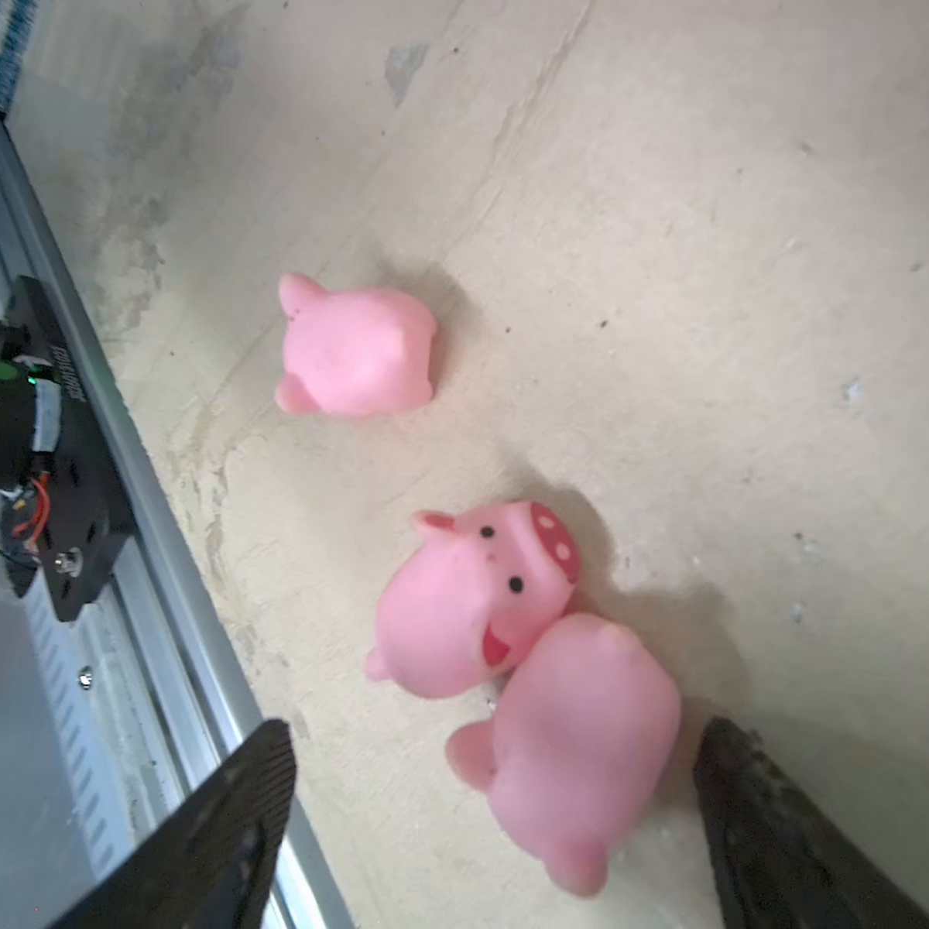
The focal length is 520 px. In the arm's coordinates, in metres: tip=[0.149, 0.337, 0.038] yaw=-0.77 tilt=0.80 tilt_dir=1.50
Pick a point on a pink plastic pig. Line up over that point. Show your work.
Pink plastic pig: at (358, 346)
Where the gripper would land: (495, 753)
Offset right in the picture ≈ -0.036 m
Offset up in the picture ≈ 0.078 m
Picture right, in the arm's axes = (cos(yaw), sin(yaw)) = (cos(-0.77), sin(-0.77)) = (0.718, -0.696)
Picture up, in the arm's axes = (-sin(yaw), cos(yaw)) = (0.696, 0.718)
Move = offset right * picture right + offset up * picture up = -0.036 * (0.718, -0.696) + 0.078 * (0.696, 0.718) = (0.028, 0.081) m
Goal = tip + move = (0.149, 0.337) + (0.028, 0.081) = (0.177, 0.418) m
Length of the move = sqrt(0.028^2 + 0.081^2) = 0.086 m
Lined up to begin with (within 0.02 m)? 0.086 >= 0.02, so no
